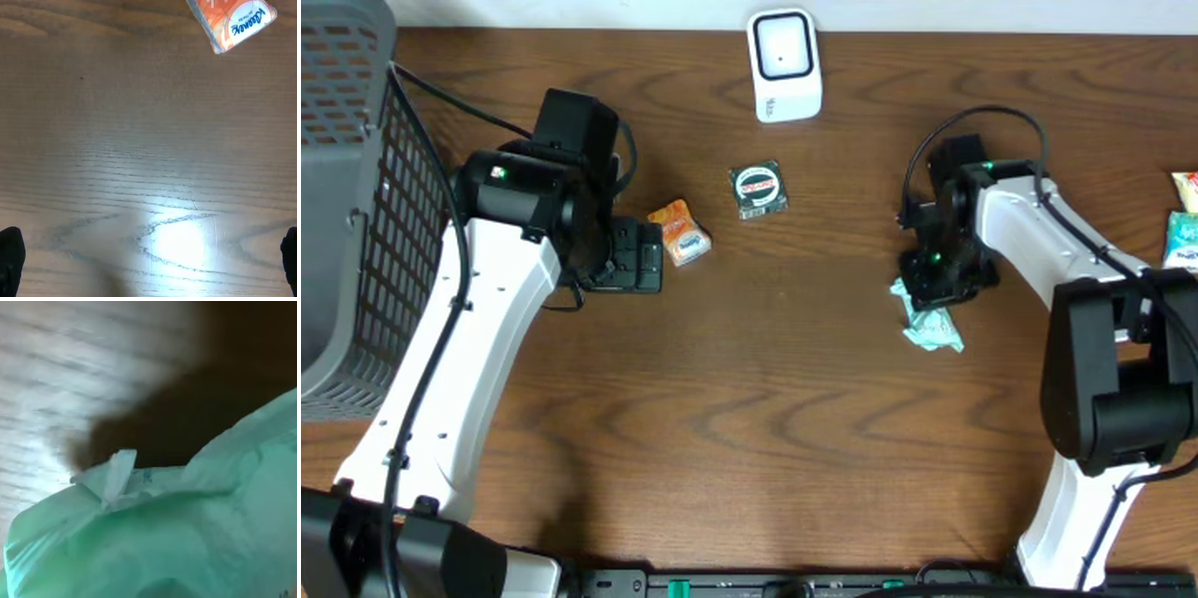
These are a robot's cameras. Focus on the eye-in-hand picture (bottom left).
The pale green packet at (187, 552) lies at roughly 6.4 centimeters from the camera.
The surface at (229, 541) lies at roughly 6.4 centimeters from the camera.
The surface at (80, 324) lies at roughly 7.6 centimeters from the camera.
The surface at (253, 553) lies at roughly 6.4 centimeters from the camera.
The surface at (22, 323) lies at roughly 7.8 centimeters from the camera.
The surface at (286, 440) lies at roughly 6.8 centimeters from the camera.
